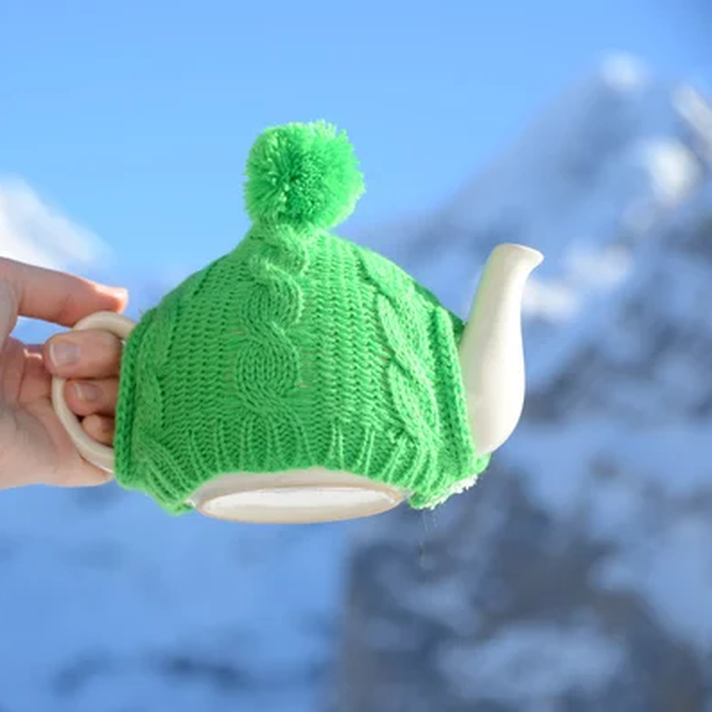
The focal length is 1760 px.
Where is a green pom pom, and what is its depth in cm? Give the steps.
Location: (302, 176)
Opposite edges: (246, 182), (359, 174)
Span in pixels = √((359 − 246)² + (182 − 174)²) = 113 px
Real span ≈ 4.6 cm
Distance = focal length × real span ÷ span in pixels = 1760 × 4.6 ÷ 113 = 71.6 cm
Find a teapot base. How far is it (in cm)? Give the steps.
Location: (295, 497)
Opposite edges: (187, 501), (404, 495)
Span in pixels = √((404 − 187)² + (501 − 495)²) = 217 px
Real span ≈ 8.6 cm
Distance = focal length × real span ÷ span in pixels = 1760 × 8.6 ÷ 217 = 69.8 cm
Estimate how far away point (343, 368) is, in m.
0.66
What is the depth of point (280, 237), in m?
0.70
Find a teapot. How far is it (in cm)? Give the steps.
Location: (311, 363)
Opposite edges: (60, 420), (519, 316)
Span in pixels = √((519 − 60)² + (420 − 316)²) = 471 px
Real span ≈ 18.2 cm
Distance = focal length × real span ÷ span in pixels = 1760 × 18.2 ÷ 471 = 68.0 cm
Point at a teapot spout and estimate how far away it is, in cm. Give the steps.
Location: (497, 347)
Opposite edges: (485, 454), (508, 244)
Span in pixels = √((508 − 485)² + (454 − 244)²) = 211 px
Real span ≈ 8.3 cm
Distance = focal length × real span ÷ span in pixels = 1760 × 8.3 ÷ 211 = 69.2 cm
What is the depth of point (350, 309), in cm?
67.4
